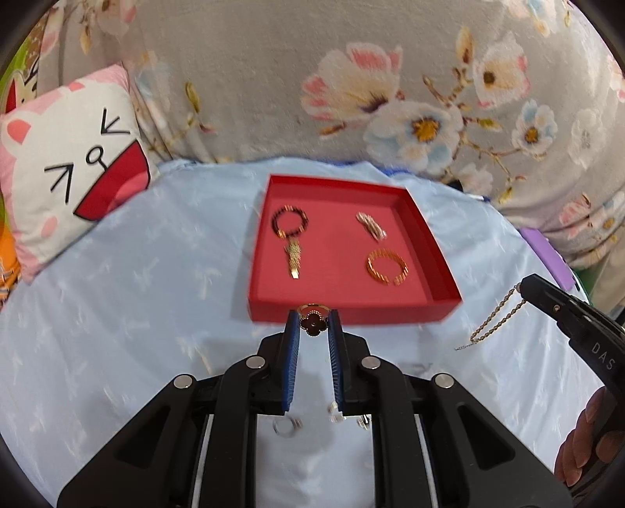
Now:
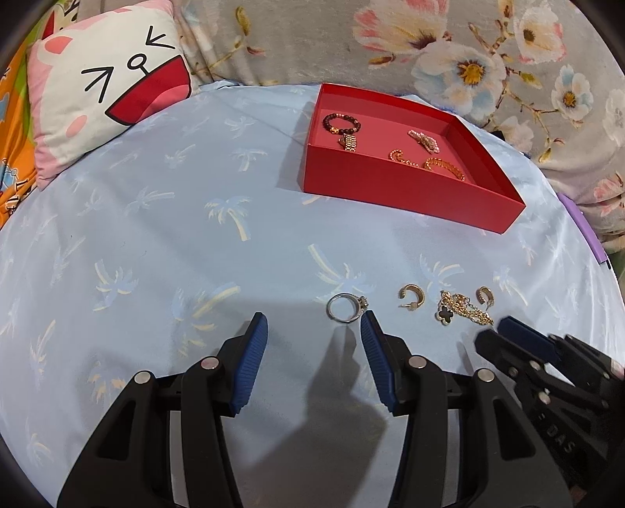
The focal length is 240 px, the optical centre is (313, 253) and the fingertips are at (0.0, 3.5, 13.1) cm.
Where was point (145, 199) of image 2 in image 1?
[127, 330]
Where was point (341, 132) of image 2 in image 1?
[287, 236]
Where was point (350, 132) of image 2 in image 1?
[297, 233]
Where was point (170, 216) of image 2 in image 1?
[151, 350]
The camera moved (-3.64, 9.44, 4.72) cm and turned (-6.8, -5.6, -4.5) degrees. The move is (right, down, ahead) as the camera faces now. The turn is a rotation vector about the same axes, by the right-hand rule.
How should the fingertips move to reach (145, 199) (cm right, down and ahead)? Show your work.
In image 1: (127, 330)
Lens distortion: too large to triangulate
Depth ≈ 18.2 cm
Right of the camera ≈ -15.7 cm
Down from the camera ≈ -5.1 cm
From the fingertips = (right, down, depth) − fingertips = (-15.7, -5.1, 18.2) − (0.0, 3.5, 13.1) = (-15.7, -8.6, 5.1) cm
Is that point where the fingertips would close? no
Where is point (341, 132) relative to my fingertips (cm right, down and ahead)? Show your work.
In image 1: (287, 236)
Lens distortion: too large to triangulate
Depth ≈ 29.1 cm
Right of the camera ≈ 3.8 cm
Down from the camera ≈ -16.2 cm
From the fingertips = (right, down, depth) − fingertips = (3.8, -16.2, 29.1) − (0.0, 3.5, 13.1) = (3.8, -19.7, 16.0) cm
Is that point where the fingertips would close? no
